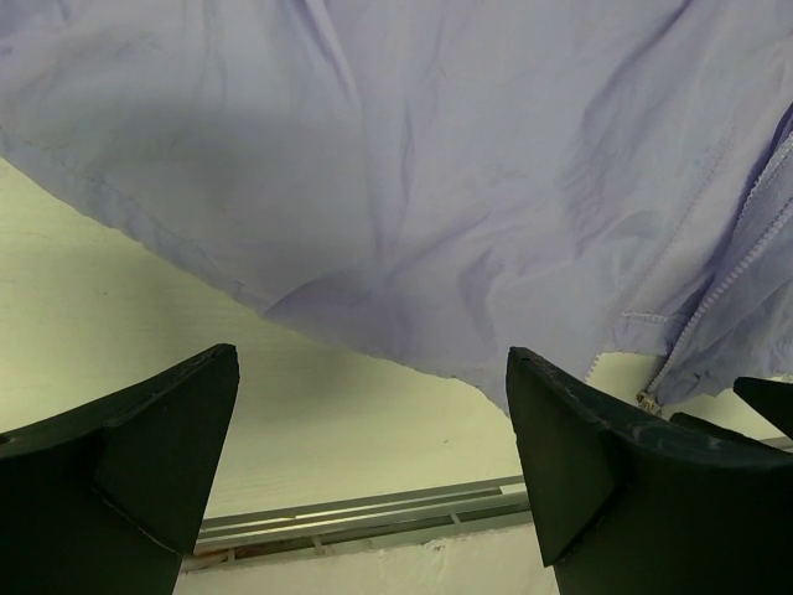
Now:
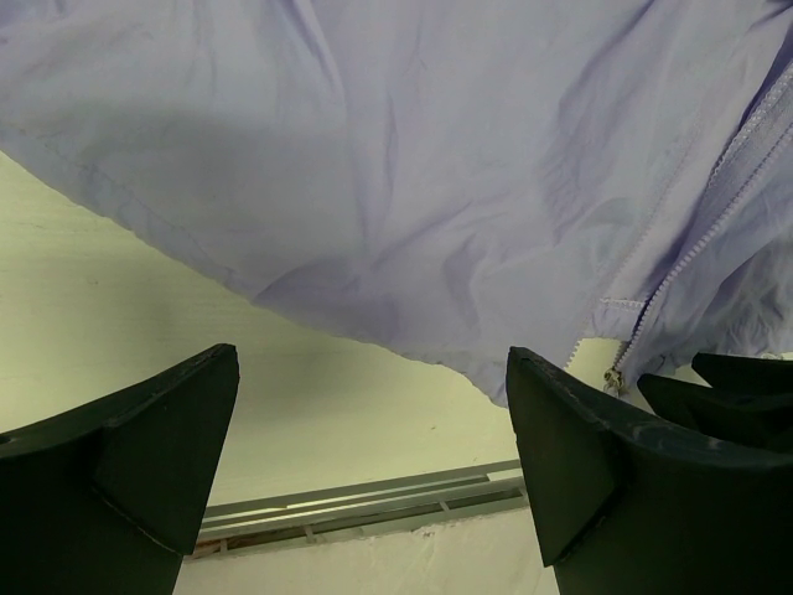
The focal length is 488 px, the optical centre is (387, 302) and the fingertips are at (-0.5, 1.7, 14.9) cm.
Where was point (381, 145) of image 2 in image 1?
[396, 155]
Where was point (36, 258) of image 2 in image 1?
[43, 268]
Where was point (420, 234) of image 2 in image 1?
[436, 247]
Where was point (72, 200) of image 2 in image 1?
[79, 211]
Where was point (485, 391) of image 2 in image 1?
[500, 405]
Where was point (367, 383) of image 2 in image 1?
[379, 397]
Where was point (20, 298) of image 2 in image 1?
[28, 308]
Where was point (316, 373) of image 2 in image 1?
[327, 386]
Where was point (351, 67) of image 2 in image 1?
[367, 74]
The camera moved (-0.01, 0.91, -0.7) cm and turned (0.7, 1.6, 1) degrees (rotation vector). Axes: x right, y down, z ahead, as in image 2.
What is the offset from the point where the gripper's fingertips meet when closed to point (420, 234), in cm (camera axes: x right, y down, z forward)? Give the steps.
Same point in image 1: (436, 247)
Lens distortion: small
Corrected for the turn = (436, 247) rotated by (-0.7, -1.6, -1) degrees = (421, 252)
Disparity in y = 252 - 234 = 18 px
Pixels from centre = 252 - 302 = -50 px
Depth = (focal length * move down - pixels from centre * move ahead) / disparity = (488 * 0.91 - (-50) * (-0.7)) / 18 = (444.08 - 35) / 18 = 409.08 / 18 = 22.7 cm
Right of the camera = (x - centre x) * depth / focal length = (420 - 387) * 22.7 / 488 = 1.5 cm
Down from the camera = (y - centre y) * depth / focal length = (234 - 302) * 22.7 / 488 = -3.2 cm
Offset = (right, down, depth) - fingertips = (1.5, -3.2, 22.7) - (-0.5, 1.7, 14.9) = (2.0, -4.9, 7.8) cm
Between the fingers? no
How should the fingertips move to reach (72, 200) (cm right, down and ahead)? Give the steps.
Same point in image 1: (79, 211)
Lens distortion: small
Corrected for the turn = (79, 211) rotated by (-0.7, -1.6, -1) degrees = (59, 221)
Disparity in y = 221 - 200 = 21 px
Pixels from centre = 221 - 302 = -81 px
Depth = (focal length * move down - pixels from centre * move ahead) / disparity = (488 * 0.91 - (-81) * (-0.7)) / 21 = (444.08 - 56.7) / 21 = 387.38 / 21 = 18.4 cm
Right of the camera = (x - centre x) * depth / focal length = (72 - 387) * 18.4 / 488 = -11.9 cm
Down from the camera = (y - centre y) * depth / focal length = (200 - 302) * 18.4 / 488 = -3.8 cm
Offset = (right, down, depth) - fingertips = (-11.9, -3.8, 18.4) - (-0.5, 1.7, 14.9) = (-11.4, -5.5, 3.5) cm
Between the fingers? no
